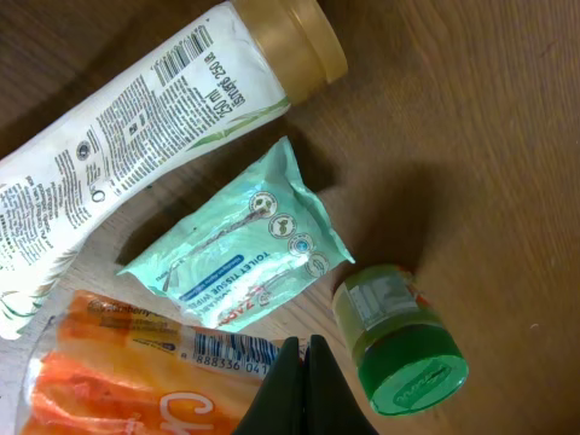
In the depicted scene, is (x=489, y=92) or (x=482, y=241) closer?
(x=489, y=92)

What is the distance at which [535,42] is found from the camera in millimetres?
213

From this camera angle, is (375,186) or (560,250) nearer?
(375,186)

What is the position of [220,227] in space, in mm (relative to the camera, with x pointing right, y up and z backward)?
(-36, -5, -206)

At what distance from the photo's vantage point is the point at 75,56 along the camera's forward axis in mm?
173

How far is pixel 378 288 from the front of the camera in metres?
0.266

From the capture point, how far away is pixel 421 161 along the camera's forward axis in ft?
0.801

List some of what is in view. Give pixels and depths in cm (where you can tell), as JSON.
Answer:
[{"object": "jar", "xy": [399, 346], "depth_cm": 23.2}, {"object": "barcode", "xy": [224, 352]}]

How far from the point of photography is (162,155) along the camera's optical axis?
0.493 feet

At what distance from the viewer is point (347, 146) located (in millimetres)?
227

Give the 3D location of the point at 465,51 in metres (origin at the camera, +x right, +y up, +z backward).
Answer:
(0.096, 0.090, -0.207)

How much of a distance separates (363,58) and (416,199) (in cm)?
10.5

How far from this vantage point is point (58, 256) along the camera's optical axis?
0.169 metres

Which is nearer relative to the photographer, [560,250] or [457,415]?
[560,250]

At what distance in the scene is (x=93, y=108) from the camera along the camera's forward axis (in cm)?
16.6

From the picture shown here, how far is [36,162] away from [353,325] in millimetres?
201

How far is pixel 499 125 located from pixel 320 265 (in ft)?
0.476

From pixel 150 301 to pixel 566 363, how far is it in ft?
1.651
